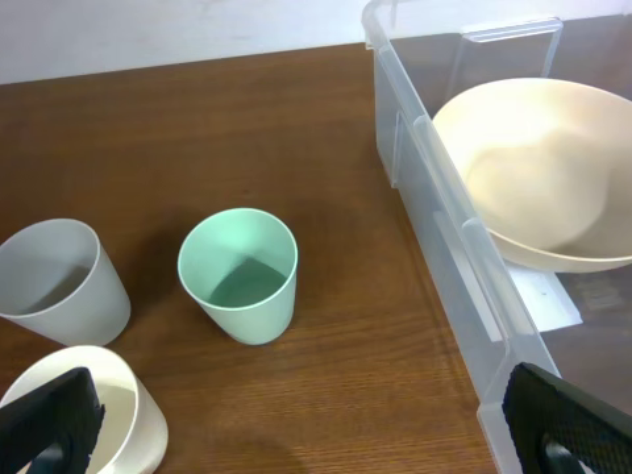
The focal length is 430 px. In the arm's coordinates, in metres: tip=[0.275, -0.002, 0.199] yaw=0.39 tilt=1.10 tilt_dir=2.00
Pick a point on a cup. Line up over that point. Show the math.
Cup: at (49, 287)
Going straight down, the gripper lands: below the image
Gap right in the image ≈ -0.211 m
Gap up in the image ≈ 0.134 m
Image right, in the arm's axes = (cos(yaw), sin(yaw)) = (cos(0.39), sin(0.39)) = (0.925, 0.380)
Image up, in the arm's axes = (-sin(yaw), cos(yaw)) = (-0.380, 0.925)
Move = gap right * image right + gap up * image up = -0.211 * (0.925, 0.380) + 0.134 * (-0.380, 0.925) = (-0.246, 0.044) m
Goal = tip + move = (0.275, -0.002) + (-0.246, 0.044) = (0.029, 0.042) m
Length of the move = sqrt((-0.246)^2 + 0.044^2) = 0.250 m
Lined up before the move (within 0.02 m)? 0.250 >= 0.02, so no
